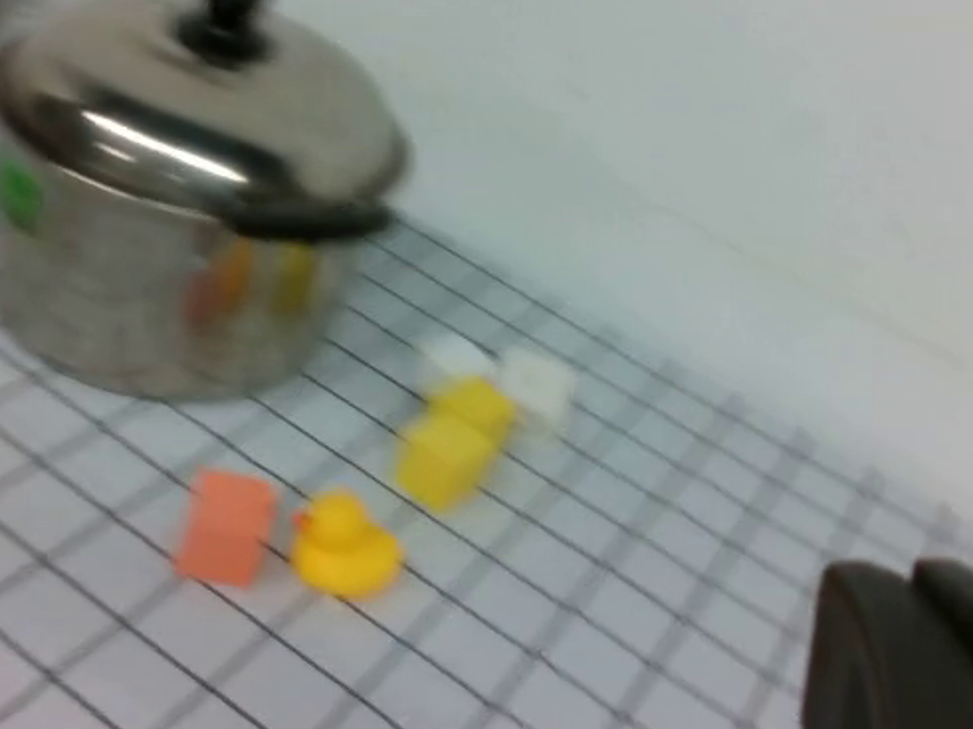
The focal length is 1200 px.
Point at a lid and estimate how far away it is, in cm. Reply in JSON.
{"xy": [183, 98], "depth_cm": 56.9}
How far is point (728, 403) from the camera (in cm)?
77.7
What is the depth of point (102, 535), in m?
0.54
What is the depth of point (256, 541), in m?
0.52
